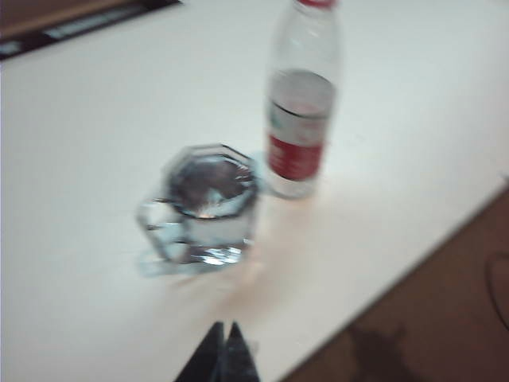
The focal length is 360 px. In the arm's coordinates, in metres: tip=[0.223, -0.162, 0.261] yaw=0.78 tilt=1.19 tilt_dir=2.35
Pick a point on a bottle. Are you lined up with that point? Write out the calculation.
Bottle: at (305, 65)
Spot straight below the gripper: below the picture
Error right in the picture ≈ 0.041 m
Error up in the picture ≈ 0.236 m
Picture right, in the arm's axes = (cos(yaw), sin(yaw)) = (cos(0.78), sin(0.78)) = (0.711, 0.703)
Picture up, in the arm's axes = (-sin(yaw), cos(yaw)) = (-0.703, 0.711)
Move = error right × picture right + error up × picture up = 0.041 × (0.711, 0.703) + 0.236 × (-0.703, 0.711) = (-0.137, 0.197) m
New position = tip + move = (0.223, -0.162) + (-0.137, 0.197) = (0.086, 0.035) m
Distance to move = √((-0.137)² + 0.197²) = 0.240 m
Lined up (within 0.02 m)? 0.240 ≥ 0.02, so no
